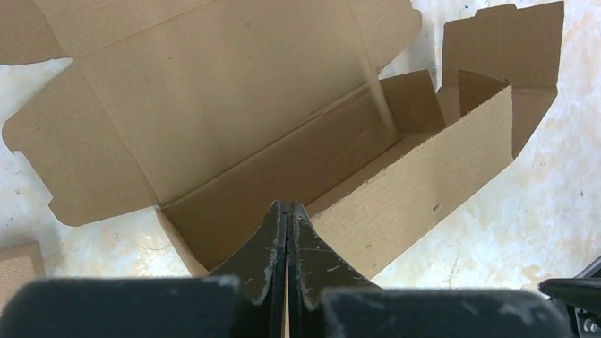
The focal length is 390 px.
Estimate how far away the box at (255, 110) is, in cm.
22.1
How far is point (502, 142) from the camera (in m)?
0.209
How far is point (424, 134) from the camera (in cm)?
27.9
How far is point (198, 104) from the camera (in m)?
0.225
